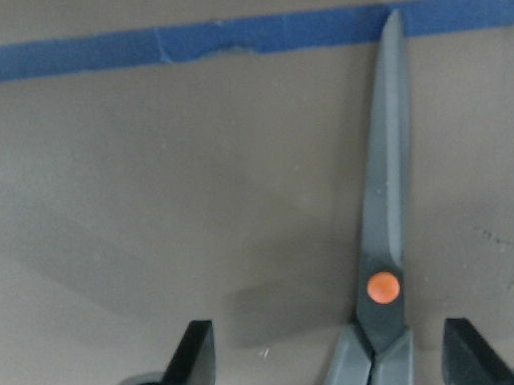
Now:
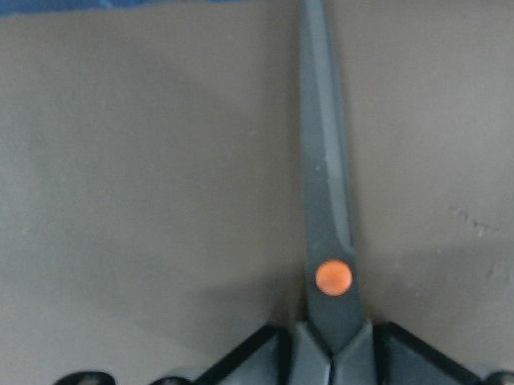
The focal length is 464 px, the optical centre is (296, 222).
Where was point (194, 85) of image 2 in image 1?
[244, 128]
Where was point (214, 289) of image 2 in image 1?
[264, 304]
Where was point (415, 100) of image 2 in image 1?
[443, 134]
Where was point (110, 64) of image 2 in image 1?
[169, 112]
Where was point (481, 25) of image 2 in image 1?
[503, 65]
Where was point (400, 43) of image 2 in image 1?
[429, 84]
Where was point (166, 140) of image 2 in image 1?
[220, 176]
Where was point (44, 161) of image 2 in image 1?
[112, 198]
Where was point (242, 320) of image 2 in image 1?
[289, 330]
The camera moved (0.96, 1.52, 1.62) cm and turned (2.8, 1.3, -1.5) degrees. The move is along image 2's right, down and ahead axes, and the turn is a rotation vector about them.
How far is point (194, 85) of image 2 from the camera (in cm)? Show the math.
Same point in image 1: (244, 128)
Lens distortion: small
Without the rotation = (244, 128) rotated by (-2.8, -1.3, 1.5) degrees = (236, 150)
Shift in y = 150 − 85 = 65 px
Pixels from centre = 150 − 222 = -72 px
Depth = (focal length × move down − pixels from centre × move ahead) / shift = (464 × 1.52 − (-72) × 1.62) / 65 = (705.28 − (-116.64)) / 65 = 821.92 / 65 = 12.6 cm
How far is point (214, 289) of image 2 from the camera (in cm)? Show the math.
Same point in image 1: (264, 304)
Lens distortion: small
Without the rotation = (264, 304) rotated by (-2.8, -1.3, 1.5) degrees = (251, 327)
Shift in y = 327 − 289 = 38 px
Pixels from centre = 327 − 222 = 105 px
Depth = (focal length × move down − pixels from centre × move ahead) / shift = (464 × 1.52 − 105 × 1.62) / 38 = (705.28 − 170.1) / 38 = 535.18 / 38 = 14.1 cm
